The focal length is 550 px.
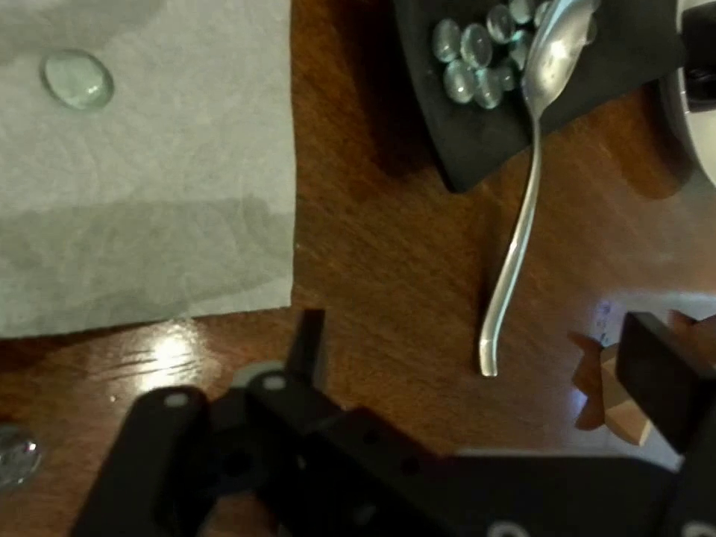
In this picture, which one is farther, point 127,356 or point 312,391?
point 127,356

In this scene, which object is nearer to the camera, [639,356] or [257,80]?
[639,356]

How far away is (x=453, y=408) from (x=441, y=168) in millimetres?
127

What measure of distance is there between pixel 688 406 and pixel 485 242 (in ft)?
0.57

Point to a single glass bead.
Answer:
(78, 80)

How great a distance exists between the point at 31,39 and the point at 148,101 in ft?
0.11

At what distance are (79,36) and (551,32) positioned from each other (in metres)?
0.23

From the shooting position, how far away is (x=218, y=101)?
7.66 inches

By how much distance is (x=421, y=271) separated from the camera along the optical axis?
0.26 metres

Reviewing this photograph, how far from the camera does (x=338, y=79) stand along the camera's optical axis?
0.23m

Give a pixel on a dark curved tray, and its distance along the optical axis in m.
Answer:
[476, 152], 0.256 m

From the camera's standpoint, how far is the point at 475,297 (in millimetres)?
289

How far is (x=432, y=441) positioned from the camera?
0.894 feet

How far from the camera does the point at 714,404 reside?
0.10 meters

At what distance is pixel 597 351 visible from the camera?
0.37 metres

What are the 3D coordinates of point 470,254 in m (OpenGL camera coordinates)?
(0.059, 0.007, -0.285)

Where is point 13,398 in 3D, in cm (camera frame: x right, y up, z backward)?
(-10.0, -3.8, -16.1)

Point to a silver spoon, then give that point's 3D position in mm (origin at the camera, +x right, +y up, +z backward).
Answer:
(517, 239), at (87, 16, -297)

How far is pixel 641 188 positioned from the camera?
0.40m
